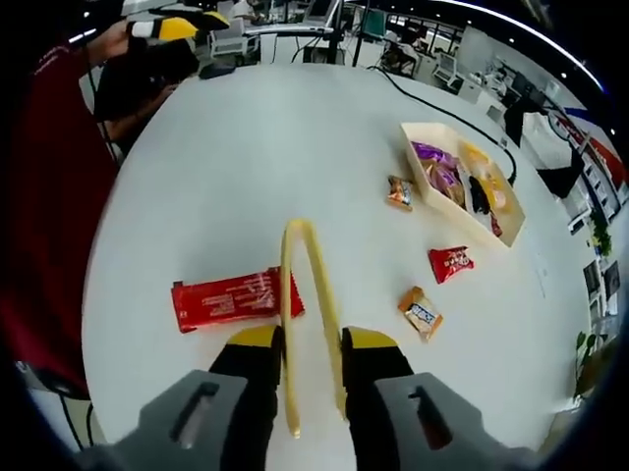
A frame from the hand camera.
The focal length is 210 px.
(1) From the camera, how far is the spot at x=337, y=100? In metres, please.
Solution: 0.30 metres
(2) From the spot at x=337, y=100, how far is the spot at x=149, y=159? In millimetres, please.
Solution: 306 millimetres
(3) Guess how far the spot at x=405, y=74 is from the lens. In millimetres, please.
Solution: 2852 millimetres
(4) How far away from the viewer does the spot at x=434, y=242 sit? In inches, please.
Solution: 7 inches
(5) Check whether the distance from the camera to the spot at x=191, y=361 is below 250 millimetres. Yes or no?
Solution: Yes
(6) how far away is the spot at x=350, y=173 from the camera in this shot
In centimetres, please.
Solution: 20 centimetres
